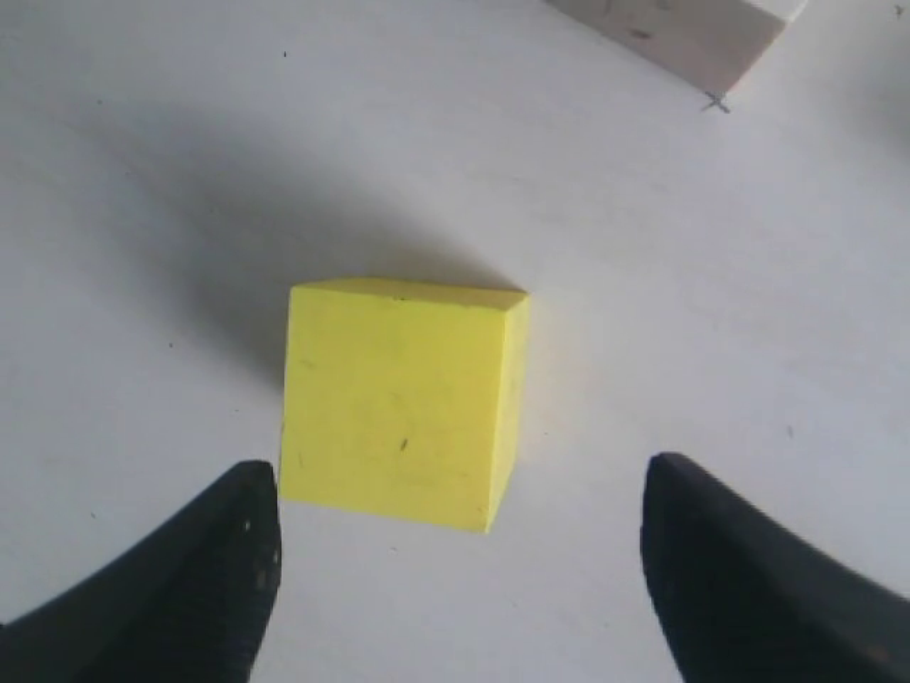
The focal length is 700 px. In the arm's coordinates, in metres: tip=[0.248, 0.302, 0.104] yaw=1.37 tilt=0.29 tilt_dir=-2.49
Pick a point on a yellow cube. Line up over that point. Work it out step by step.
Yellow cube: pixel (405, 370)
Going straight down, the gripper lands at: (509, 403)
Gap right in the image ≈ -0.028 m
Gap up in the image ≈ 0.007 m
Image right, in the arm's axes = (cos(yaw), sin(yaw)) = (cos(1.37), sin(1.37)) = (0.199, 0.980)
Image up, in the arm's axes = (-sin(yaw), cos(yaw)) = (-0.980, 0.199)
Move = gap right × image right + gap up × image up = -0.028 × (0.199, 0.980) + 0.007 × (-0.980, 0.199) = (-0.012, -0.026) m
Goal = tip + move = (0.248, 0.302) + (-0.012, -0.026) = (0.236, 0.276) m
Length of the move = √((-0.012)² + (-0.026)²) = 0.029 m
Lined up before the move (within 0.02 m)? 0.029 ≥ 0.02, so no
